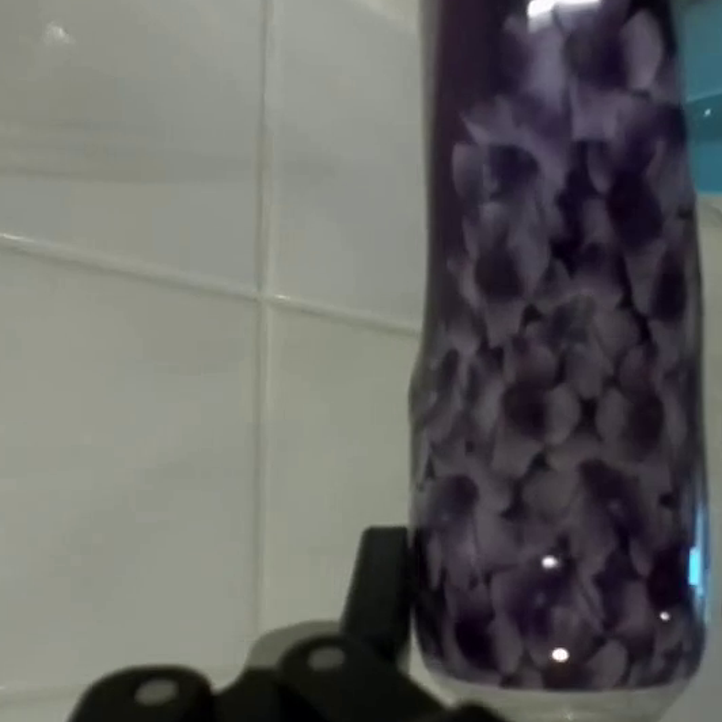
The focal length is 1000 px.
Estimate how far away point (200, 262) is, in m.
0.287
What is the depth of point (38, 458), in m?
0.249
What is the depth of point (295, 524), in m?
0.309
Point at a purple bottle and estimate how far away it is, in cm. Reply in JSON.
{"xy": [554, 396], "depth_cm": 13.7}
